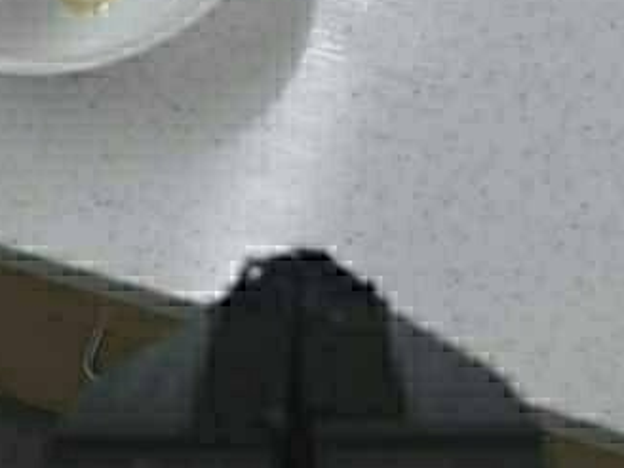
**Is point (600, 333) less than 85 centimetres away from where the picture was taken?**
yes

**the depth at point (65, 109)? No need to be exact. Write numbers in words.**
forty-one centimetres

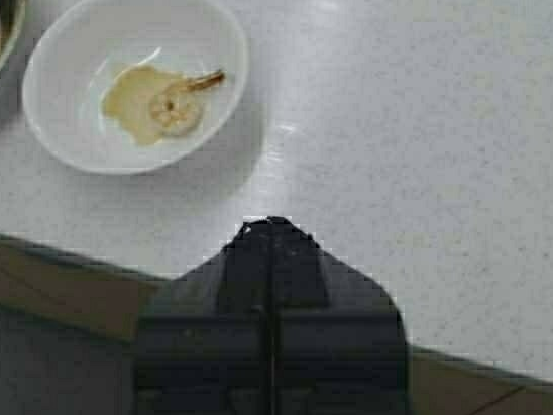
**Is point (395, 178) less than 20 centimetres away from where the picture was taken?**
no

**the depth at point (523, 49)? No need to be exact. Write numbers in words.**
forty-three centimetres

